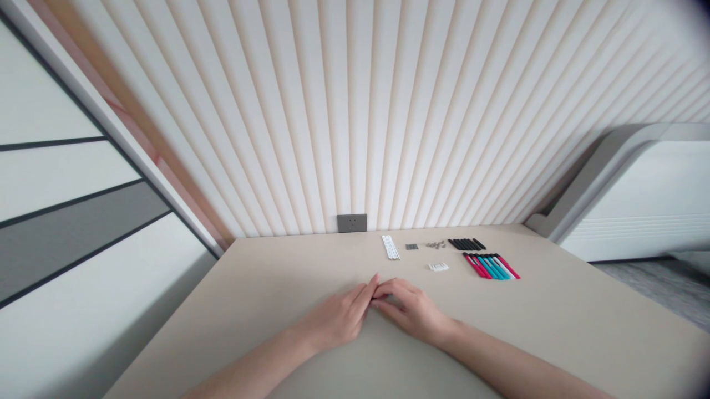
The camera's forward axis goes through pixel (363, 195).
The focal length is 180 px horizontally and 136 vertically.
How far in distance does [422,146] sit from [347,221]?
2.489 feet

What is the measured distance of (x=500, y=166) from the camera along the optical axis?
0.45 meters

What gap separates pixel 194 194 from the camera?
420 millimetres

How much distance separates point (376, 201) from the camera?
1.23 meters

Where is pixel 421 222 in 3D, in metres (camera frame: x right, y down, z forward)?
(0.460, 0.282, 1.401)

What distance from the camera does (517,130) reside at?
1.283 ft

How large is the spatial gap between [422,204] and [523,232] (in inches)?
27.86

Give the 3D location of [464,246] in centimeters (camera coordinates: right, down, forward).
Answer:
(28.0, 18.8, 49.2)

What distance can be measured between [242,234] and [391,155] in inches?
33.64

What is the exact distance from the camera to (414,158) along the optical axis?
3.369ft

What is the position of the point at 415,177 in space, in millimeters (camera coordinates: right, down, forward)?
(328, -161, 1126)

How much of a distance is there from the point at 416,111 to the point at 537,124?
59.3cm

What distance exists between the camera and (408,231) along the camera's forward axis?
554mm

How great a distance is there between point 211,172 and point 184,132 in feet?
0.35

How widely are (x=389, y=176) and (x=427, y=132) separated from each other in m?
0.38

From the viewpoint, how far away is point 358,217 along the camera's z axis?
20.21 inches

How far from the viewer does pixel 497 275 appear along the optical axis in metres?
0.40

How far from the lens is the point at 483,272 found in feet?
1.34
